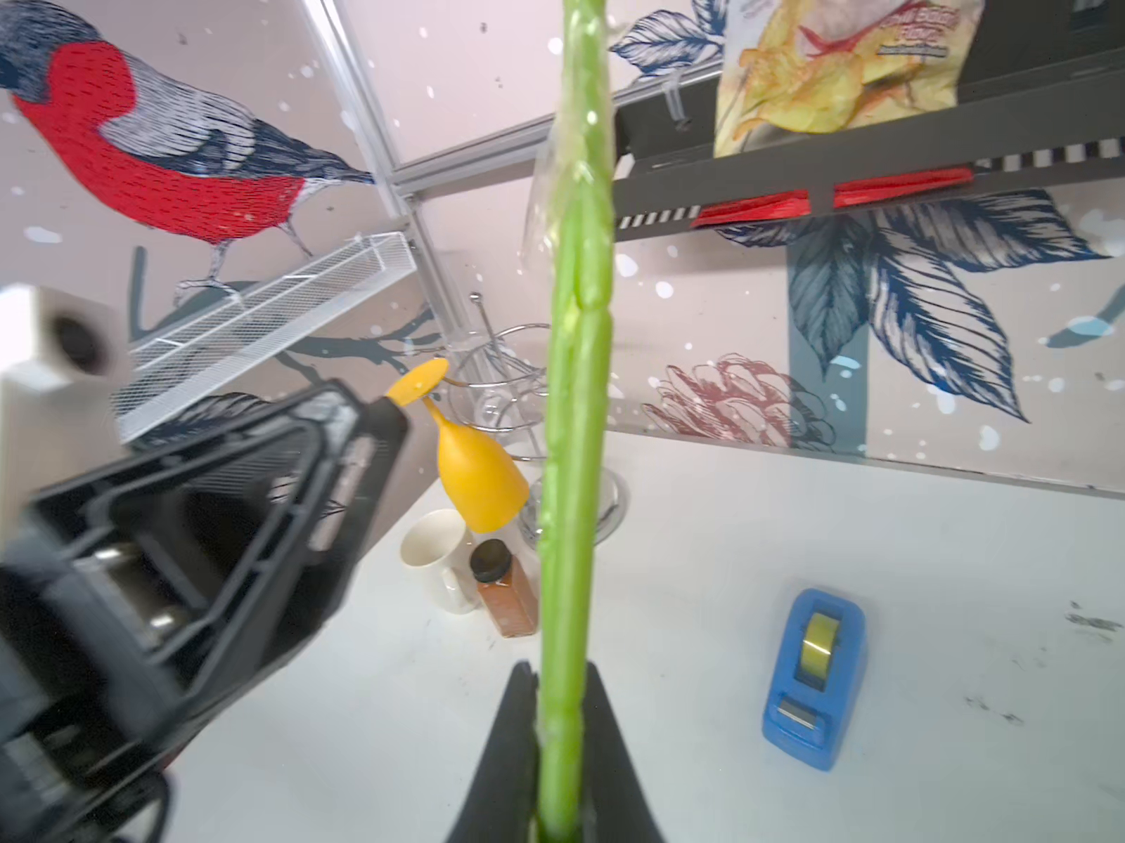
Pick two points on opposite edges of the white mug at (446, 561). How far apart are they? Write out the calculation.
Physical size ≈ 11.7 cm
Endpoints: (419, 520), (477, 606)
Size in the image = sqrt((477 - 419)^2 + (606 - 520)^2) = 104 px
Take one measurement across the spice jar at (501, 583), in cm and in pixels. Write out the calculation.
Physical size ≈ 11.1 cm
Endpoints: (482, 542), (525, 635)
Size in the image = sqrt((525 - 482)^2 + (635 - 542)^2) = 102 px
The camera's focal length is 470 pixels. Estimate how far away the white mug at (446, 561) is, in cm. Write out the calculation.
Distance from the camera = focal length * physical size / size in the image = 470 * 11.7 / 104 = 52.9 cm
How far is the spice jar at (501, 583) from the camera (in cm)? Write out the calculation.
Distance from the camera = focal length * physical size / size in the image = 470 * 11.1 / 102 = 51.1 cm
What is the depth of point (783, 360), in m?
0.603
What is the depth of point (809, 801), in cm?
34.8
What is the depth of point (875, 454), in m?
0.600
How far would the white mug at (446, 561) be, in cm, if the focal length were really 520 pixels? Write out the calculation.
Distance from the camera = focal length * physical size / size in the image = 520 * 11.7 / 104 = 58.5 cm
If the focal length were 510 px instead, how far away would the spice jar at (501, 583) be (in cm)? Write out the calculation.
Distance from the camera = focal length * physical size / size in the image = 510 * 11.1 / 102 = 55.5 cm
